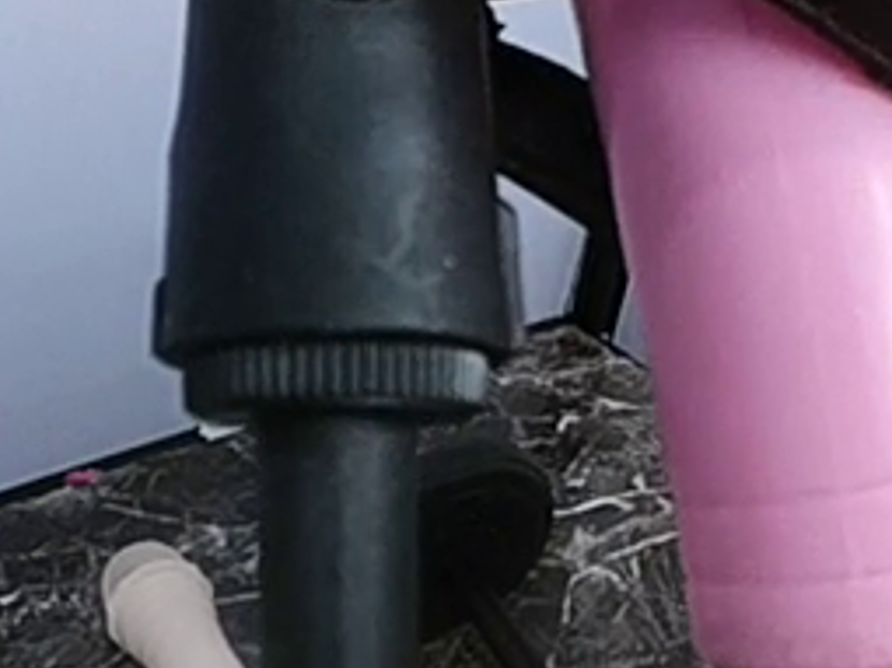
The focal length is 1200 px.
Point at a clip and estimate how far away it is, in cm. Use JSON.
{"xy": [330, 117], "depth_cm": 7.4}
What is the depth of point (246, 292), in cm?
7.4
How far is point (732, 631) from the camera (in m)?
0.086
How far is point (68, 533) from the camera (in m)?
0.608
